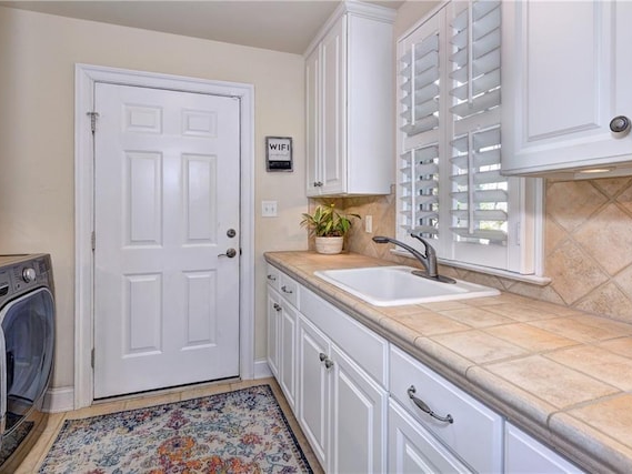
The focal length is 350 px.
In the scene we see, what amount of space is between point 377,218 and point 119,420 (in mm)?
1921

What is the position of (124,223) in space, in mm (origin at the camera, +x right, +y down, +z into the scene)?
(-1213, -84, 2178)

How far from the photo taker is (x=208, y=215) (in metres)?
2.35

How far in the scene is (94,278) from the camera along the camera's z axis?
2122 mm

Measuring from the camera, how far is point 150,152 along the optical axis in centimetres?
221

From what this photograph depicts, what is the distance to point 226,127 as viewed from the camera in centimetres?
238

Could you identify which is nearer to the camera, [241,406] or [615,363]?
[615,363]

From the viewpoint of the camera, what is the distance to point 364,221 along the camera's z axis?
7.59 ft

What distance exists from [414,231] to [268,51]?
1708mm

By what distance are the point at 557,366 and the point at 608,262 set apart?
52cm

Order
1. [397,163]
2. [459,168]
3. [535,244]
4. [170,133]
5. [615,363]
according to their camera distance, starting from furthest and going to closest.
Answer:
[170,133], [397,163], [459,168], [535,244], [615,363]

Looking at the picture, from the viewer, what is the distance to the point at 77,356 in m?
2.08

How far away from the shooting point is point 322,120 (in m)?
2.22

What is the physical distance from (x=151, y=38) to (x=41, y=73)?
669mm

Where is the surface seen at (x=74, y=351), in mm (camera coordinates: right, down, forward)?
(-1468, 696, 2082)

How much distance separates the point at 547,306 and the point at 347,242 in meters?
1.53

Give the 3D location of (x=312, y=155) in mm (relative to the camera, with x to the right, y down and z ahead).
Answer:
(-26, -558, 2401)

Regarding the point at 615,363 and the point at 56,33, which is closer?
the point at 615,363

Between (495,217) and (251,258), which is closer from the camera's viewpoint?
(495,217)

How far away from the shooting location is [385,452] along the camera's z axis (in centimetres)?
101

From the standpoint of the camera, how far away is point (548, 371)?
2.20 ft

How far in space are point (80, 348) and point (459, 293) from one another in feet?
7.10

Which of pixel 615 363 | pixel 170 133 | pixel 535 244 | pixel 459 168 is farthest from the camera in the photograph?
pixel 170 133
